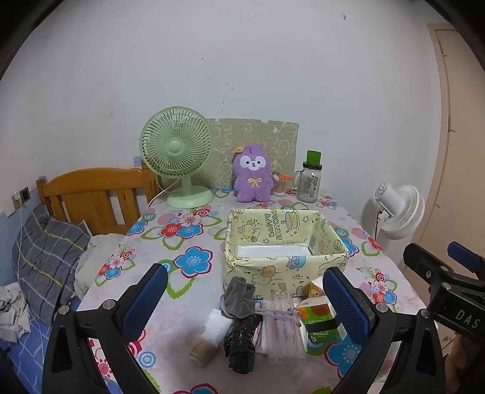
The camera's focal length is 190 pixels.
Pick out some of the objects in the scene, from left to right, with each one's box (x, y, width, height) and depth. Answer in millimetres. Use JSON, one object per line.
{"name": "green desk fan", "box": [140, 107, 74, 102], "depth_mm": 454}
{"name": "yellow storage box", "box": [223, 209, 125, 89], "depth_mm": 398}
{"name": "purple plush toy", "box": [232, 144, 42, 58], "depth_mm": 635}
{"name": "glass jar", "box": [293, 162, 29, 41], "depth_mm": 639}

